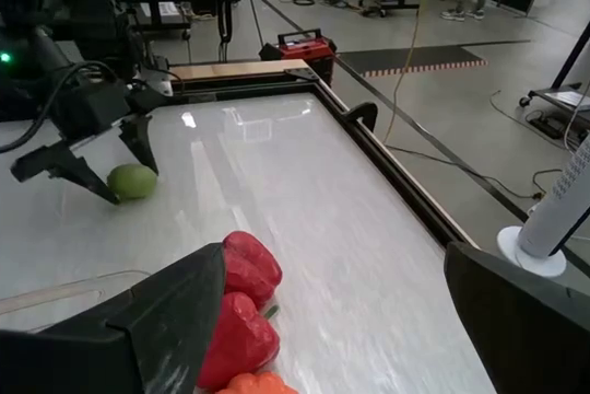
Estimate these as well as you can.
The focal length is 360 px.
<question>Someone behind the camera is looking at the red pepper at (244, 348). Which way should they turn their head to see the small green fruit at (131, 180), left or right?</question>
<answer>Left</answer>
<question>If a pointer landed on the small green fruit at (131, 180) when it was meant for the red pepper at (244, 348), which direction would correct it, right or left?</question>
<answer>Right</answer>
